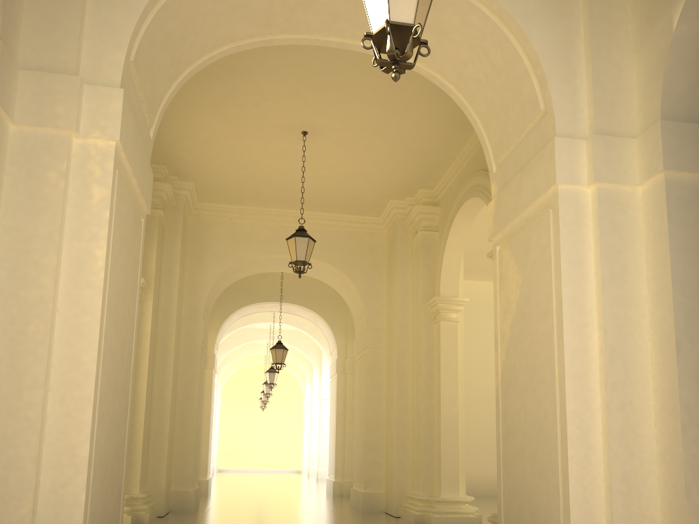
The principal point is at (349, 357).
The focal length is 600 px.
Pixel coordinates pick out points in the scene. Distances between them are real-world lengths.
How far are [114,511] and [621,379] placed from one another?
4336mm

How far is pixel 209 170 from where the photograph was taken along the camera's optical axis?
11.6m

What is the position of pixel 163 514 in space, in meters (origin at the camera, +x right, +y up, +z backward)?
(-3.50, -2.97, -11.26)

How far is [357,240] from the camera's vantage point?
541 inches

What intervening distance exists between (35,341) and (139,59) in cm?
256

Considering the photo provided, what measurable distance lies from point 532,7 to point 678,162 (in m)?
1.92

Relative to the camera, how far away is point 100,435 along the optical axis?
4452 mm

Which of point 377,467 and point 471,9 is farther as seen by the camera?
point 377,467

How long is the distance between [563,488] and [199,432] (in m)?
10.1

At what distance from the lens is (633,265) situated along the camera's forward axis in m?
4.99

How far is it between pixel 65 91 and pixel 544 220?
13.1ft

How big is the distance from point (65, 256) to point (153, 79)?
84.2 inches

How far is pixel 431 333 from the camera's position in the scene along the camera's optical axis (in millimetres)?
11824

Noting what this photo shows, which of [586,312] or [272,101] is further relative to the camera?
[272,101]

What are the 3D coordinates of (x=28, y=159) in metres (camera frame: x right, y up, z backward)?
(-2.31, 1.42, -4.30)

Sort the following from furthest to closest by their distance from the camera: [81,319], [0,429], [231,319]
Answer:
[231,319] > [81,319] > [0,429]

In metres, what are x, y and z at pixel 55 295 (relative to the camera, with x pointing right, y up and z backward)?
(-2.08, 0.44, -4.23)

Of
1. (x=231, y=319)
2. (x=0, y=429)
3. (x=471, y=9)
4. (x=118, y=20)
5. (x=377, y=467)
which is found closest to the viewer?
(x=0, y=429)

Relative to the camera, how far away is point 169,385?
1160 cm

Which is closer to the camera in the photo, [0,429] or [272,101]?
[0,429]

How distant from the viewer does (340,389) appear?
17.7 m

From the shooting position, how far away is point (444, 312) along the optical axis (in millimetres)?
11574

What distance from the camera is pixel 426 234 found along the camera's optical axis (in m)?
12.1
